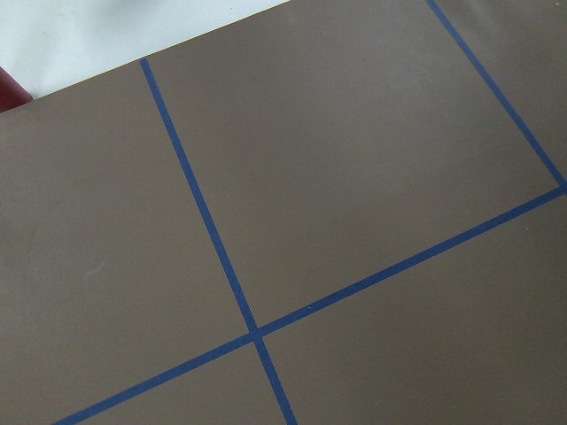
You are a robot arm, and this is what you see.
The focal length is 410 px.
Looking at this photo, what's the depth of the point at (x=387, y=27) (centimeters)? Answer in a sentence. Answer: The depth of the point at (x=387, y=27) is 56.3 cm.
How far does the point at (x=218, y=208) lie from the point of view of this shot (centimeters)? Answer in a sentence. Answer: The distance between the lens and the point at (x=218, y=208) is 49.5 cm.
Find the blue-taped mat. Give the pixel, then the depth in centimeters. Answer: (x=355, y=133), 51.8 cm
